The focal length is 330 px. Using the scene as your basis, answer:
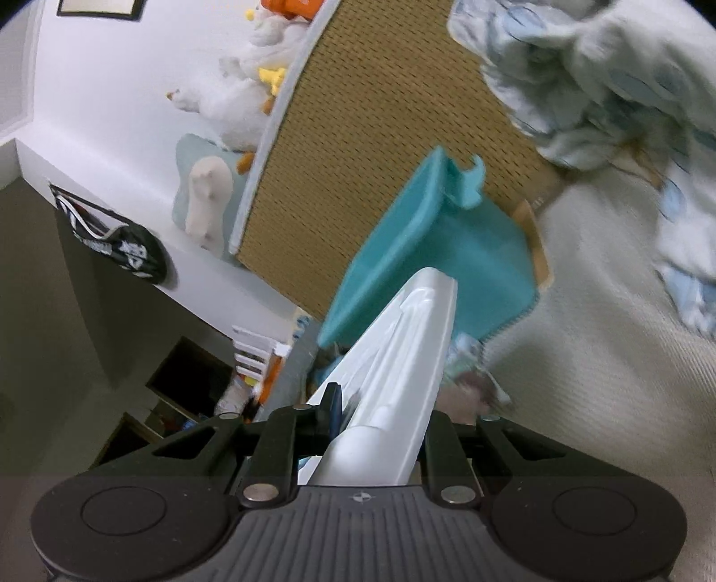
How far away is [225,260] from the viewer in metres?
0.85

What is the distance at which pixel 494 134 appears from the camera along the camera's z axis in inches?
15.16

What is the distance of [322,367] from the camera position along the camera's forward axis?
66.6 centimetres

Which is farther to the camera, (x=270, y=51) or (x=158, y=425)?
(x=158, y=425)

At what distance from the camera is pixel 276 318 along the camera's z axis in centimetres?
88.6

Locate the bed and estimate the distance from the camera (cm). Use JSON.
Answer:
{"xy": [582, 381], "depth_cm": 20.0}

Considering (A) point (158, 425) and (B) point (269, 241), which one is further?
(A) point (158, 425)

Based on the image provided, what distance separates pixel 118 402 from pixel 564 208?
13.933ft

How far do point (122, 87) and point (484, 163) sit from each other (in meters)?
1.02

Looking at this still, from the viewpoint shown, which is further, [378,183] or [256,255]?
[256,255]

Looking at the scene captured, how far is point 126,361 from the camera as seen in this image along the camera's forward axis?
3.19 m

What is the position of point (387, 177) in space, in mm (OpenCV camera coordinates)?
(47, -227, 506)

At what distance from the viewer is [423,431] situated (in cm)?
8.3

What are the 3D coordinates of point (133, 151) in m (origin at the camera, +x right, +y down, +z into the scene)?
(-0.715, -0.529, 0.784)

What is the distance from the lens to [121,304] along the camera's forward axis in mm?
2656

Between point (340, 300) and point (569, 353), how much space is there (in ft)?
1.09

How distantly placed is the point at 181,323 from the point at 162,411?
1.11 m

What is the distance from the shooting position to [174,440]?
0.07 meters
